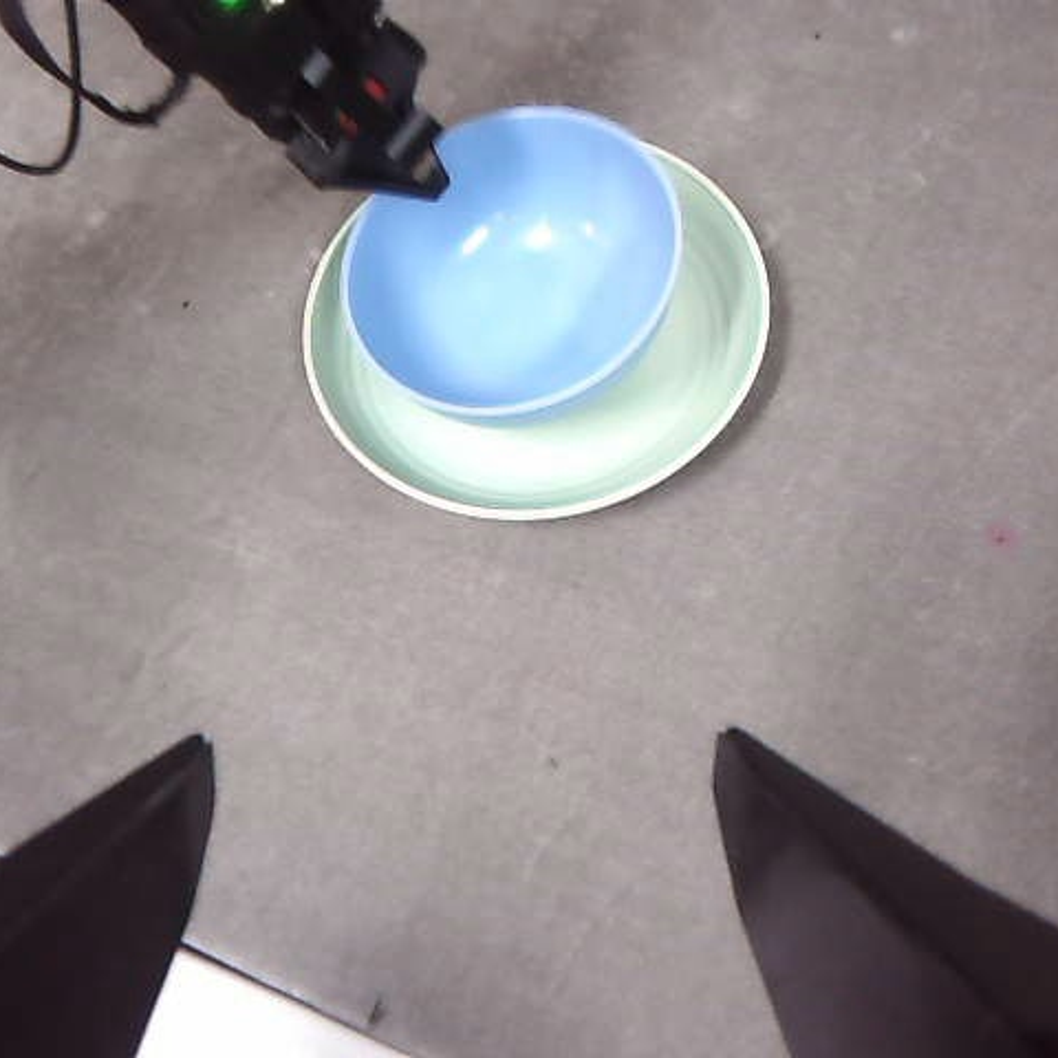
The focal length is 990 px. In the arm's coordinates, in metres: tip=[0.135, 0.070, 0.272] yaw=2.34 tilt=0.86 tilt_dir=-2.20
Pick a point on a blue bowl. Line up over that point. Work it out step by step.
Blue bowl: pixel (512, 252)
Where the gripper would land: (602, 940)
Gap right in the image ≈ -0.022 m
Gap up in the image ≈ 0.295 m
Image right, in the arm's axes = (cos(yaw), sin(yaw)) = (cos(2.34), sin(2.34)) = (-0.696, 0.718)
Image up, in the arm's axes = (-sin(yaw), cos(yaw)) = (-0.718, -0.696)
Move = gap right * image right + gap up * image up = -0.022 * (-0.696, 0.718) + 0.295 * (-0.718, -0.696) = (-0.196, -0.221) m
New position = tip + move = (0.135, 0.070) + (-0.196, -0.221) = (-0.061, -0.151) m
Distance to move = sqrt((-0.196)^2 + (-0.221)^2) = 0.295 m
Lined up before moving (within 0.02 m)? 0.295 >= 0.02, so no
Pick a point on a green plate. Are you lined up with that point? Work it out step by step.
Green plate: pixel (688, 397)
Where the gripper would land: (602, 940)
Gap right in the image ≈ 0.050 m
Gap up in the image ≈ 0.213 m
Image right, in the arm's axes = (cos(yaw), sin(yaw)) = (cos(2.34), sin(2.34)) = (-0.696, 0.718)
Image up, in the arm's axes = (-sin(yaw), cos(yaw)) = (-0.718, -0.696)
Move = gap right * image right + gap up * image up = 0.050 * (-0.696, 0.718) + 0.213 * (-0.718, -0.696) = (-0.188, -0.112) m
New position = tip + move = (0.135, 0.070) + (-0.188, -0.112) = (-0.053, -0.042) m
Distance to move = sqrt((-0.188)^2 + (-0.112)^2) = 0.219 m
Lined up (within 0.02 m)? 0.219 >= 0.02, so no
